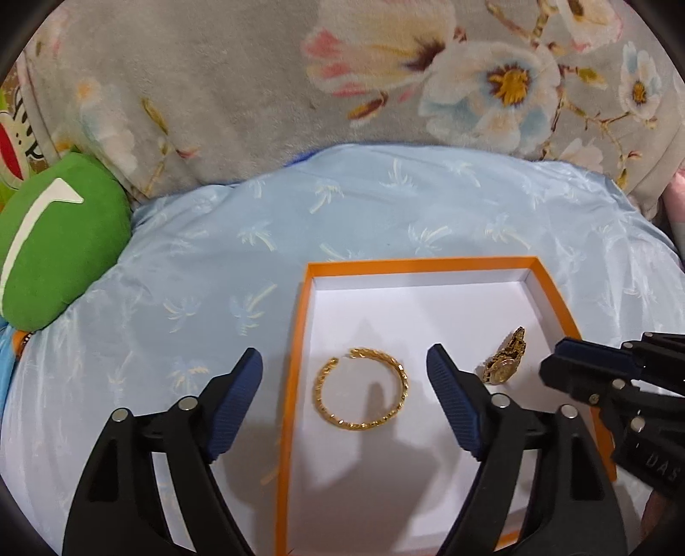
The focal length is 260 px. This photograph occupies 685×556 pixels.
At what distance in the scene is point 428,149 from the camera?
0.304 meters

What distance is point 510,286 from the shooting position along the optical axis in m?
0.206

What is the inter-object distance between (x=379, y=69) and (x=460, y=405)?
1.070 feet

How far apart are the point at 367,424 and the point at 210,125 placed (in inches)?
14.61

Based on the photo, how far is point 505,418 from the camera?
60mm

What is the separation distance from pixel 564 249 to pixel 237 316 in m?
0.345

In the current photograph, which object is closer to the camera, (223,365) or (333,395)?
(333,395)

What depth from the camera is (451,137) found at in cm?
30.6

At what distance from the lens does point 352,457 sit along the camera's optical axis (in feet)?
0.423

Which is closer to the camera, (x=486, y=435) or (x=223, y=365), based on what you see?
(x=486, y=435)

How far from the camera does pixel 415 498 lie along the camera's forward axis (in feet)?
0.349

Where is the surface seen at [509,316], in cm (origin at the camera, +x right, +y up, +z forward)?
(13.9, -3.2, 18.6)

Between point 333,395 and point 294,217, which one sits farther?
point 294,217

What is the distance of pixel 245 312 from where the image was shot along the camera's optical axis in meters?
0.212

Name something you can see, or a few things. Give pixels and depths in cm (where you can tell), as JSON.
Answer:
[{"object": "gold open bangle", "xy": [362, 390]}, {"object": "grey floral blanket", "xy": [257, 77], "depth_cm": 23.4}, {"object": "gold watch", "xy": [505, 364], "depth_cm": 14.5}, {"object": "light blue palm-print cloth", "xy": [385, 201], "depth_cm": 26.9}, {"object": "green plush", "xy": [60, 240]}, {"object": "orange-rimmed box", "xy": [422, 265], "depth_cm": 20.2}]

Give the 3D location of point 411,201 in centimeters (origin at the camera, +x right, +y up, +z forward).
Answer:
(7.2, 8.1, 26.4)

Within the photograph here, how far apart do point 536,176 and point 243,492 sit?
0.460 meters

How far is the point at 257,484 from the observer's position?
11.7 centimetres
